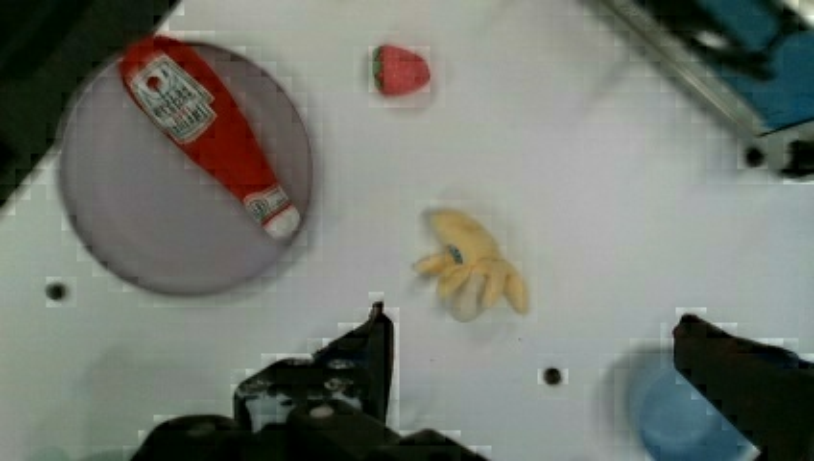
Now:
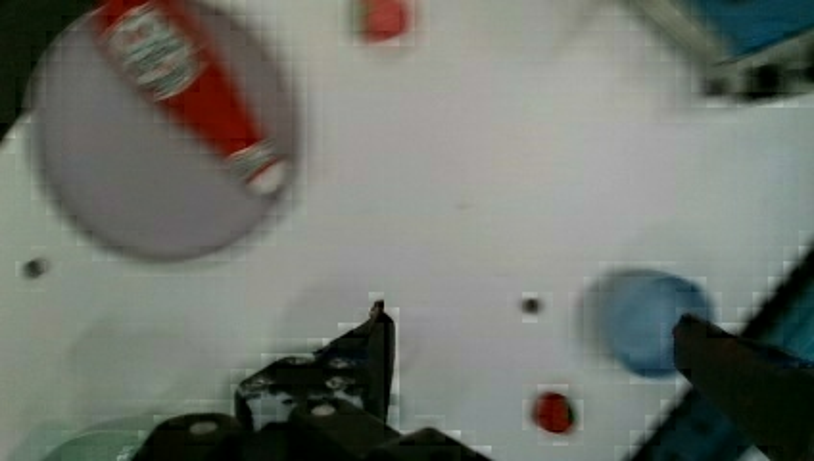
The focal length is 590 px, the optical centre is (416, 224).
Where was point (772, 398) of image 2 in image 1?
on the gripper
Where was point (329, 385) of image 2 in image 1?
on the gripper
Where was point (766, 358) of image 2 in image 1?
on the gripper
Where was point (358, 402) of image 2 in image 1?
on the gripper
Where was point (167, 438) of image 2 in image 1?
on the gripper
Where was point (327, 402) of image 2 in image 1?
on the gripper
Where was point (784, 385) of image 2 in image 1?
on the gripper
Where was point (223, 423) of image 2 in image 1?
on the gripper
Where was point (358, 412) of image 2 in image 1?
on the gripper
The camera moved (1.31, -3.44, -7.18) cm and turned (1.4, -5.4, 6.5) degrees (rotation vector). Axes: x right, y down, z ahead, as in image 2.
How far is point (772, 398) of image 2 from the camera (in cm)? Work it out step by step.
Same point in image 1: it moves with the camera, so can't triangulate
Depth by eye ~ 13.1 cm
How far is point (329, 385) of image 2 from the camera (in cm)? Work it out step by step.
Same point in image 1: it moves with the camera, so can't triangulate
Depth by eye ~ 11.3 cm
